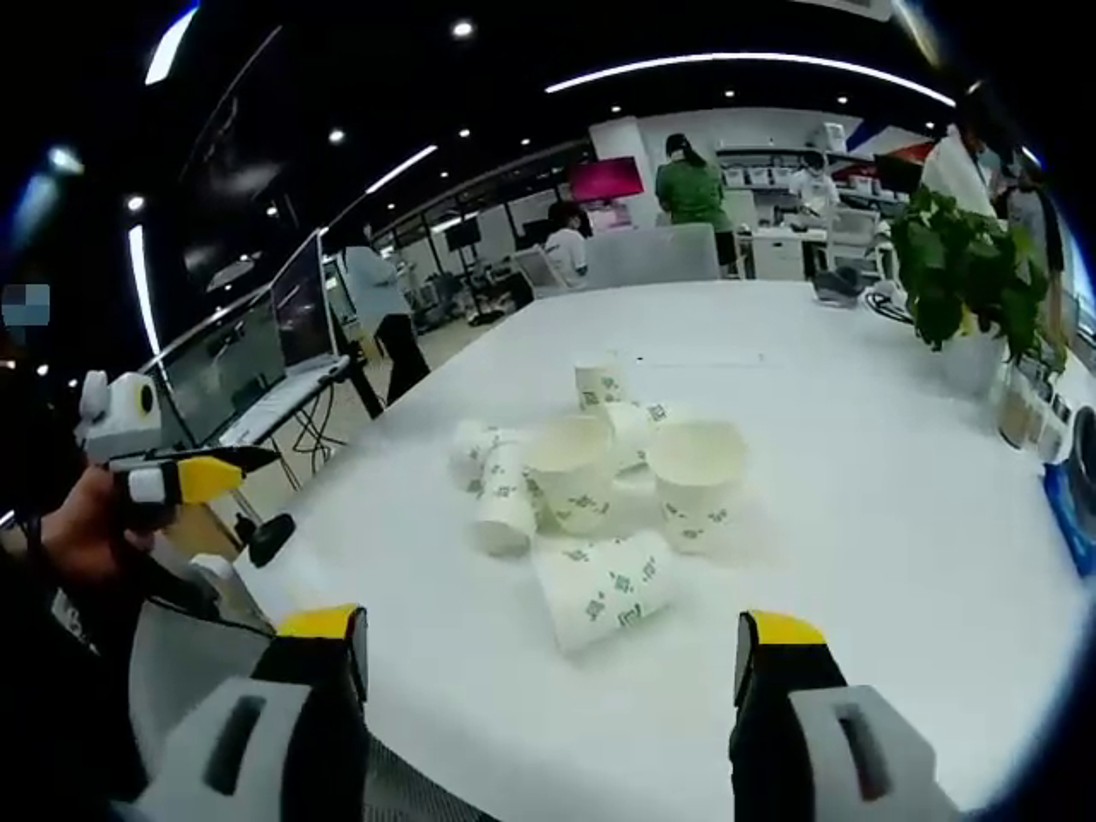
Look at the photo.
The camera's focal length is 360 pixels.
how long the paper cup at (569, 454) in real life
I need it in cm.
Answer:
9.9 cm.
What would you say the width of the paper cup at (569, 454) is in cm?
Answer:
6.2 cm.
